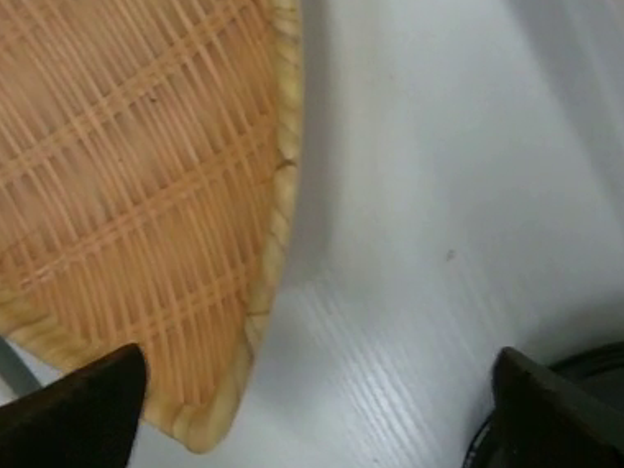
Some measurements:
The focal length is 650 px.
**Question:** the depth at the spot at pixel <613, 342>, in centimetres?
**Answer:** 23.7

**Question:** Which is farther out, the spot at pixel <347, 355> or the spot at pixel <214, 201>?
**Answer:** spot at pixel <347, 355>

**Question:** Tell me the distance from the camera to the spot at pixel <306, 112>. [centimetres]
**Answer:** 23.2

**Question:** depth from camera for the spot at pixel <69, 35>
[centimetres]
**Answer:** 23.5

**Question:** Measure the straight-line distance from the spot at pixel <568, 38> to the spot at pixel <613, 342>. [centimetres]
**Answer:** 11.3

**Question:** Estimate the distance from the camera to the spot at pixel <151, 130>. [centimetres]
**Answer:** 23.6

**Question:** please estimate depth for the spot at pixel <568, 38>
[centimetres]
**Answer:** 20.6

